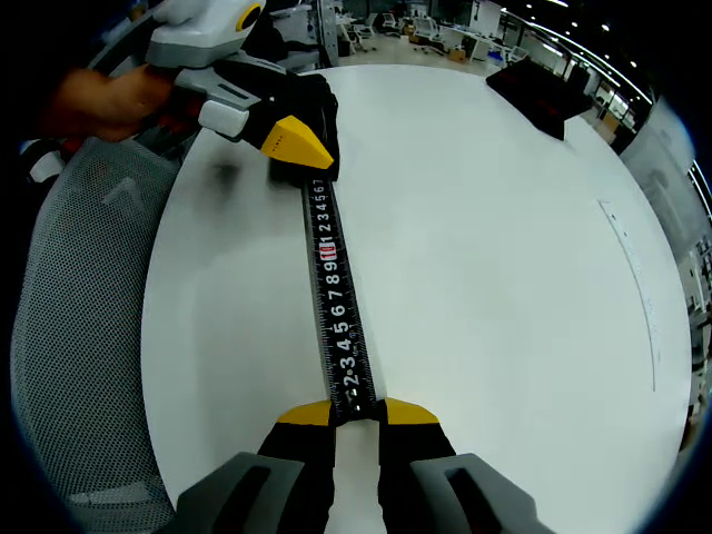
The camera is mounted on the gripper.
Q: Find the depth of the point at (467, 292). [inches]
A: About 5.7 in from the camera.
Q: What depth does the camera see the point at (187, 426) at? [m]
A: Roughly 0.115 m.
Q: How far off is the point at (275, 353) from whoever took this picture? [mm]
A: Approximately 137 mm.
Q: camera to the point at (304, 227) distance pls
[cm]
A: The camera is 17.1 cm from the point at (304, 227).
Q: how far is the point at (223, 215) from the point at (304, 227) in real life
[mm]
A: Roughly 86 mm in a straight line.
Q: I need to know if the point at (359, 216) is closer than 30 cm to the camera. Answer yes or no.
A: Yes.
